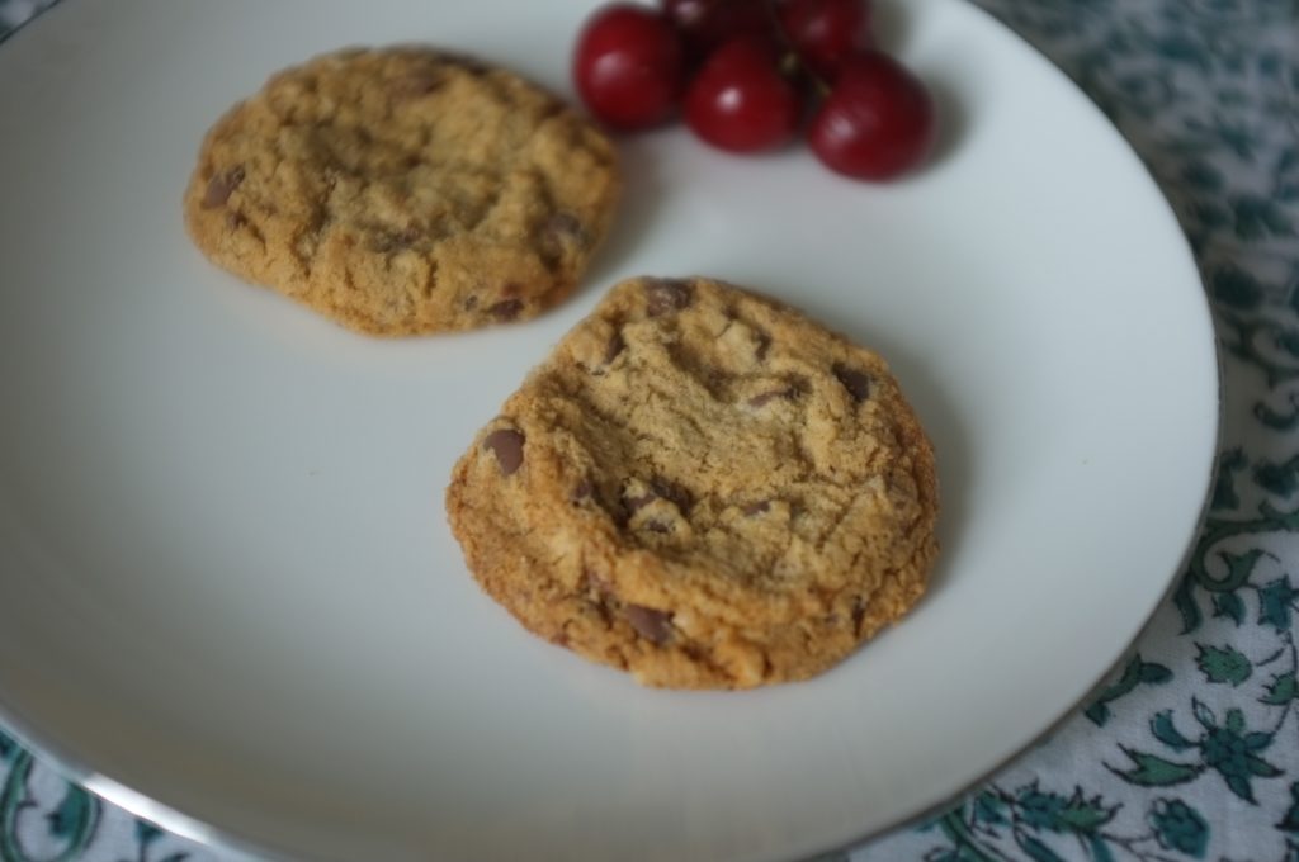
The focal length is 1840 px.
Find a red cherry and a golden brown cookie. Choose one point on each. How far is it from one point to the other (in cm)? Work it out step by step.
Red cherry: at (873, 119), depth ~ 32.6 cm
Golden brown cookie: at (700, 492), depth ~ 27.8 cm
Difference in the image plane ~ 7.2 cm
Depth difference = 32.6 - 27.8 = 4.8 cm
Total distance = sqrt(difference in the image plane**2 + depth difference**2) = sqrt(7.2**2 + 4.8**2) = 8.7 cm
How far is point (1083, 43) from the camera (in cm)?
38.2
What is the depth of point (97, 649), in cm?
27.1
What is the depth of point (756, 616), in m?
0.27
